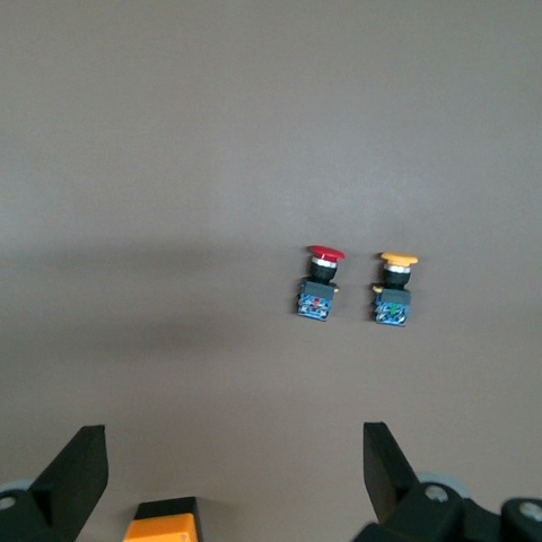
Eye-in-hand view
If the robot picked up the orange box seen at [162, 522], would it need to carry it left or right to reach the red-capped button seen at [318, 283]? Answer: Right.
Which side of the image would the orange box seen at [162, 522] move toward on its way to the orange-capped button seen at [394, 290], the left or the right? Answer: Right.
